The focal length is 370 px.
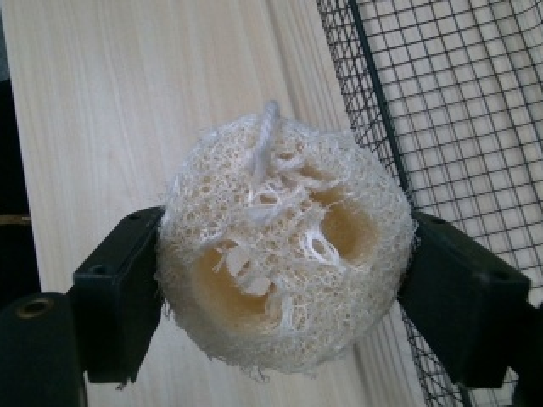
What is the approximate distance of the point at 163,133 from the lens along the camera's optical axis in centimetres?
26.9

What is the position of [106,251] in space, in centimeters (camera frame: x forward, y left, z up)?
(7.0, 3.3, -1.0)

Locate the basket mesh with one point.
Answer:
(496,128)

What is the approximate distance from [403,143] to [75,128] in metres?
0.241

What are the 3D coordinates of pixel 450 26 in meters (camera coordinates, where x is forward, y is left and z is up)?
(0.273, -0.128, 0.127)

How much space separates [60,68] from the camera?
27.7 centimetres

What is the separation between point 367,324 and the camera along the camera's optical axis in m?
0.075

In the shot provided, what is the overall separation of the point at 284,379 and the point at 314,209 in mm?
208

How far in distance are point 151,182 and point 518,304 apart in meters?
0.239

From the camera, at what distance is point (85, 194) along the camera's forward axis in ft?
0.866

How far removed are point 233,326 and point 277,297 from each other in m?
0.011

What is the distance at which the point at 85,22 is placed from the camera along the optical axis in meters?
0.282

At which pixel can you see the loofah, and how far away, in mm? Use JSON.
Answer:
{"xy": [284, 284], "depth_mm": 72}

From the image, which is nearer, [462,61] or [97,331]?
[97,331]

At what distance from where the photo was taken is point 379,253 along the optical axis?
74mm

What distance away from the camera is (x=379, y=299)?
75mm

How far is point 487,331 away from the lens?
68mm

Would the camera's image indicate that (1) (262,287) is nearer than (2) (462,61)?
Yes
